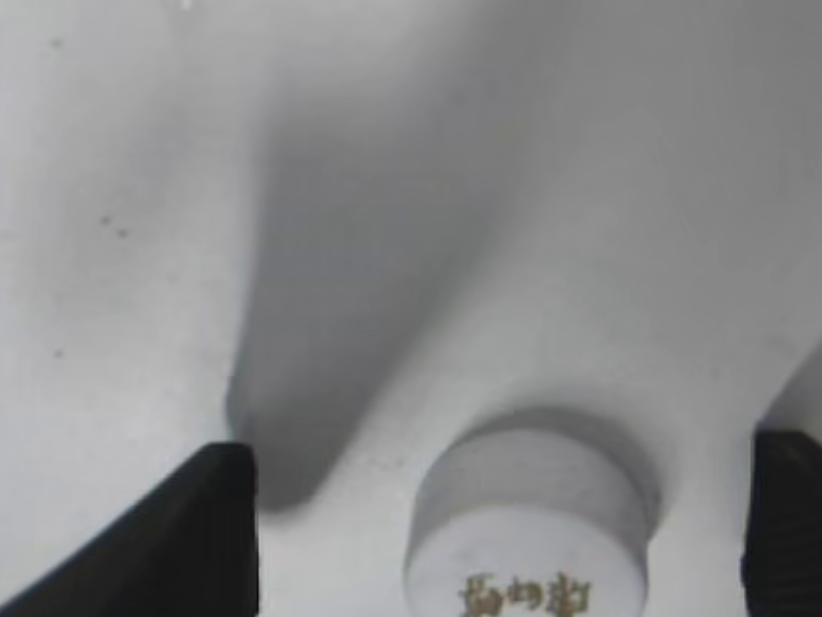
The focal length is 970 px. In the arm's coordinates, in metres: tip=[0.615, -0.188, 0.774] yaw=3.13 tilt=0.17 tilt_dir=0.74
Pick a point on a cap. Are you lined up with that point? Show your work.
Cap: at (530, 544)
Spot straight below the gripper: (508, 513)
Gap right in the image ≈ 0.003 m
Gap up in the image ≈ 0.005 m (as if seen from straight overhead; perspective puts the point's pixel below the landing spot)
Image right, in the arm's axes = (cos(yaw), sin(yaw)) = (cos(3.13), sin(3.13)) = (-1.000, 0.012)
Image up, in the arm's axes = (-sin(yaw), cos(yaw)) = (-0.012, -1.000)
Move = gap right * image right + gap up * image up = 0.003 * (-1.000, 0.012) + 0.005 * (-0.012, -1.000) = (-0.003, -0.005) m
Goal = tip + move = (0.615, -0.188) + (-0.003, -0.005) = (0.612, -0.193) m
Length of the move = sqrt((-0.003)^2 + (-0.005)^2) = 0.006 m
Lined up (within 0.02 m)? 0.006 < 0.02, so yes
